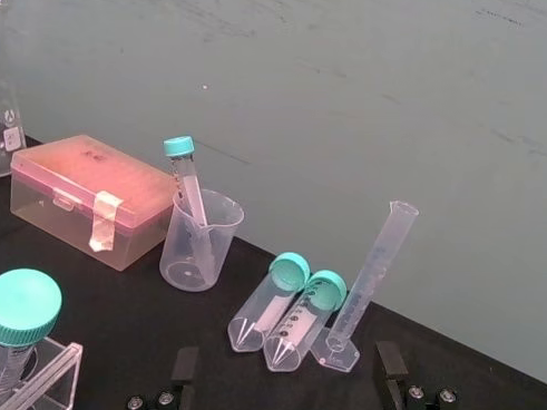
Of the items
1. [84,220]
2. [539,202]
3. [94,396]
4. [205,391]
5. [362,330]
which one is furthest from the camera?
[539,202]

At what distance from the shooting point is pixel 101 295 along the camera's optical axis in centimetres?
31.3

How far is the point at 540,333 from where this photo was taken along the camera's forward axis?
63.4cm

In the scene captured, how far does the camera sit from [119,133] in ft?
2.478

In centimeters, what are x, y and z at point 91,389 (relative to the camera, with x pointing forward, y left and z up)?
(24.9, 10.5, -10.7)

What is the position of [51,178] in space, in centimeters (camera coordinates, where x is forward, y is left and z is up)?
(32.9, 16.9, 2.0)

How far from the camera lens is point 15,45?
76.2cm

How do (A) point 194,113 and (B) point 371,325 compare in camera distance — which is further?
(A) point 194,113

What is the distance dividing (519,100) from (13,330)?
1.948 ft

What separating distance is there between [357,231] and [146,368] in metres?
0.456

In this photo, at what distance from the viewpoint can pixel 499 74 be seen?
551mm

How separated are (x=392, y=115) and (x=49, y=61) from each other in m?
0.588

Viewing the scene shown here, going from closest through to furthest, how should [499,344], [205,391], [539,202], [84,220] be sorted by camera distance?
[205,391]
[84,220]
[539,202]
[499,344]

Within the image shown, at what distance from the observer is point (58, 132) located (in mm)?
798

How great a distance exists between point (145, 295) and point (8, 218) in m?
0.133

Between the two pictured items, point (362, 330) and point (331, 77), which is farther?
point (331, 77)

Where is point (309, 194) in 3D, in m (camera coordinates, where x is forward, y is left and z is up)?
(0.681, -0.055, 0.016)

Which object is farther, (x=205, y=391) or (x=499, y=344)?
(x=499, y=344)

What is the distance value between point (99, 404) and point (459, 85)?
1.770 ft

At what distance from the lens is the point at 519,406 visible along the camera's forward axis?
1.189 ft

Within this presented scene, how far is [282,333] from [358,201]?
37.5 cm

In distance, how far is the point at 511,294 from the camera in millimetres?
631

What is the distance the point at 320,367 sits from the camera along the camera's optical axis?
0.325m
